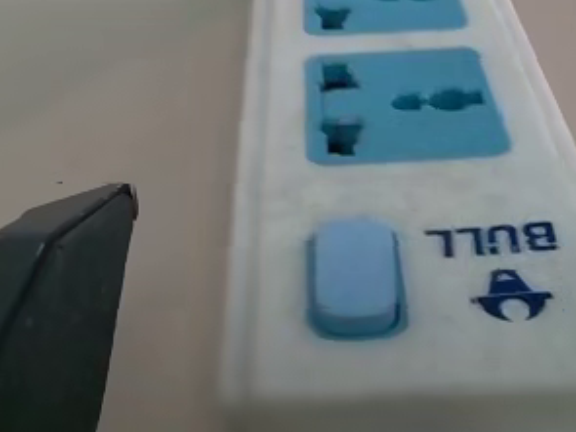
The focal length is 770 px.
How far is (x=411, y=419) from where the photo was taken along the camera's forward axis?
91 mm

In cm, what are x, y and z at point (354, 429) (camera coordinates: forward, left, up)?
(9.2, -0.8, -2.5)

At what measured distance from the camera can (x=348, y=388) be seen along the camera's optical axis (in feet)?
0.289

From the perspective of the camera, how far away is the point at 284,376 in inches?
3.51

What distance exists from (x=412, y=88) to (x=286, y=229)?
4.2cm

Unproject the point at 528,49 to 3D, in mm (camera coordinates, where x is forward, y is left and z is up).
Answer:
(139, -44, 31)

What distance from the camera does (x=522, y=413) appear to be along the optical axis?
0.091 metres

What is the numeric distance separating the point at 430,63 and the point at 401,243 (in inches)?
1.91

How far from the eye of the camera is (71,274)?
3.22 inches

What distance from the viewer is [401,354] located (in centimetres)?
9.0

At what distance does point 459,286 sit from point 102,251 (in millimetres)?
44

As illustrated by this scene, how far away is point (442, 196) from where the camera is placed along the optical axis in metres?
0.108

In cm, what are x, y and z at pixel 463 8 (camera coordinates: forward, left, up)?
(15.1, -3.5, 4.2)

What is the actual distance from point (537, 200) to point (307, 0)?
7.4 cm

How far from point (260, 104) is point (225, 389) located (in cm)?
6.0

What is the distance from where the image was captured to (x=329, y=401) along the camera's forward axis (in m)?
0.088

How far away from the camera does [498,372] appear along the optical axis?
0.293 ft

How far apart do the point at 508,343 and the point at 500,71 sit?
5.9 cm
